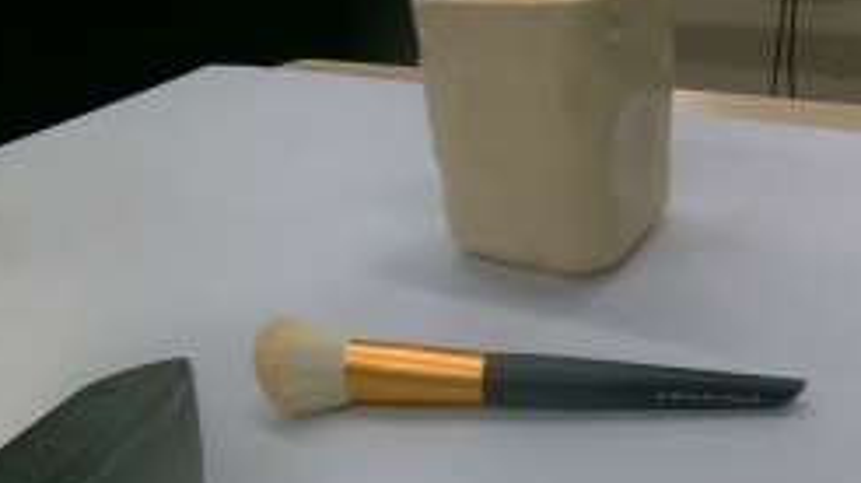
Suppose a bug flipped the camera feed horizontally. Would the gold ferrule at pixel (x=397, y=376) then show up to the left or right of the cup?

right

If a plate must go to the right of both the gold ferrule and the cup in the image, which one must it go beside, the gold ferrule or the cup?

the cup

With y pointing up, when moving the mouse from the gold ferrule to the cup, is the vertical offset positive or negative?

positive

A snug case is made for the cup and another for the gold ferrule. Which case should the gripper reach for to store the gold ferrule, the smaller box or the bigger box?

the smaller box

